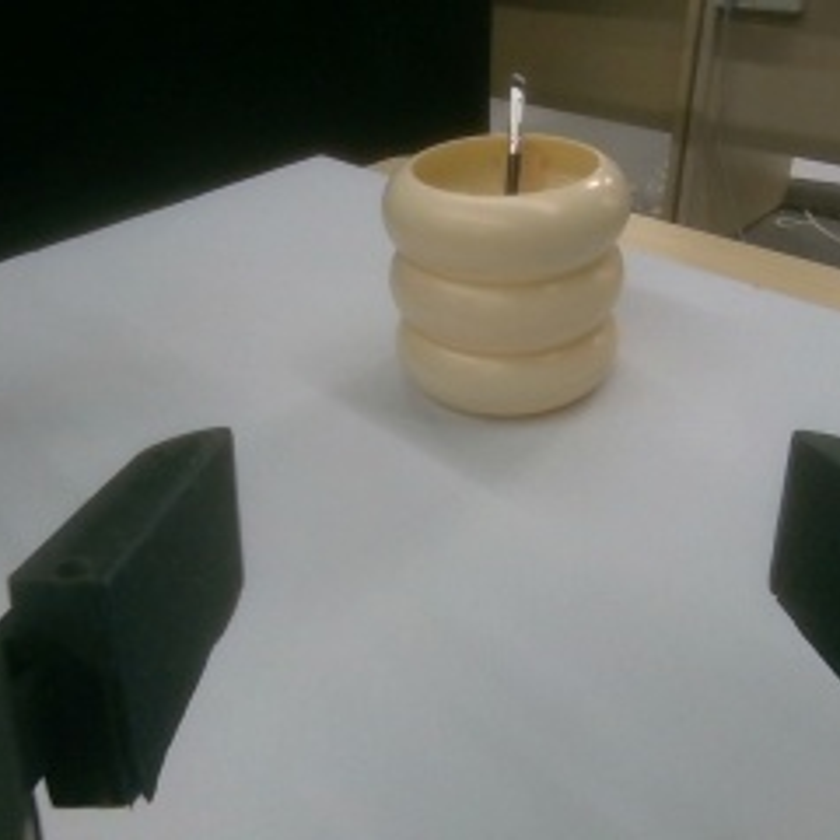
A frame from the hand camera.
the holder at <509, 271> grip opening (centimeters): 9.8
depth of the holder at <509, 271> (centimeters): 29.2
